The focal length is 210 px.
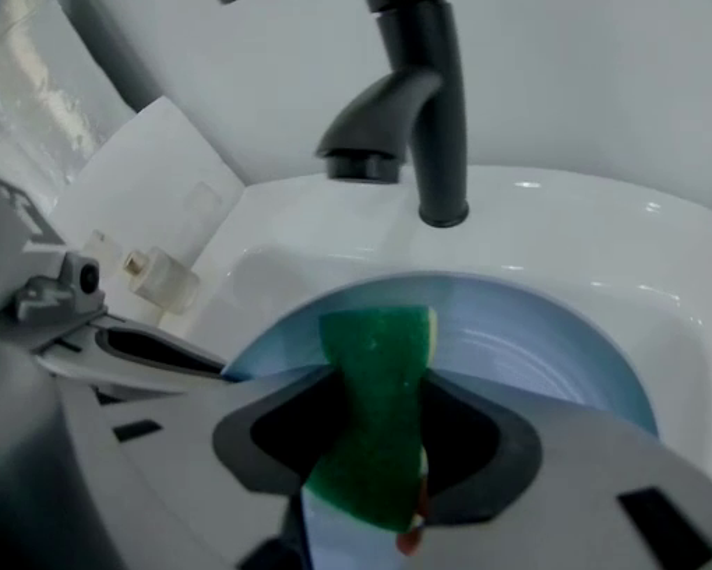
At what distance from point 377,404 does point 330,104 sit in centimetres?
28.9

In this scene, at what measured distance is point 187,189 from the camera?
294 millimetres

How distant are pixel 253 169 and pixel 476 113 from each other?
0.360m

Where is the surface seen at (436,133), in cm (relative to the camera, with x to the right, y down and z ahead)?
(4.6, -8.7, 9.8)

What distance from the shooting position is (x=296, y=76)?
0.564 feet

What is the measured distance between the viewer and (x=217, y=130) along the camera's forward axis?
0.905ft

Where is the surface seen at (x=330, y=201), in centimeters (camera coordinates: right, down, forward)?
(-3.2, -10.0, 24.3)

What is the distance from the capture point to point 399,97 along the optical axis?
2.17 inches

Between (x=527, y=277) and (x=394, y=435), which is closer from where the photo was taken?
(x=394, y=435)

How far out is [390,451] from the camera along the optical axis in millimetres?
95

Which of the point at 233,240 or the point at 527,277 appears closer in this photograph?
the point at 527,277

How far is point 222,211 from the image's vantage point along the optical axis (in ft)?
1.156

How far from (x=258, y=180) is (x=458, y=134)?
365 millimetres

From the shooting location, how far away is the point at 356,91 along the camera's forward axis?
0.172 metres

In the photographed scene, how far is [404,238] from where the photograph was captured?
18.8 cm

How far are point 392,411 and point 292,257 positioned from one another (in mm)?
214

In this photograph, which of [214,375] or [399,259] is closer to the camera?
[214,375]
